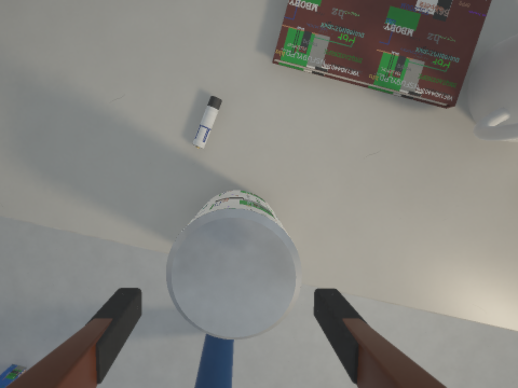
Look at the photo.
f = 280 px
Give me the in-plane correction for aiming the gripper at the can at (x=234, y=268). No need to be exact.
Right 3 mm / up 5 mm.
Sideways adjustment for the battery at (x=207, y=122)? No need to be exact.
Left 18 mm.
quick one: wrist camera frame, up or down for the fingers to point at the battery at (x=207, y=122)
Up.
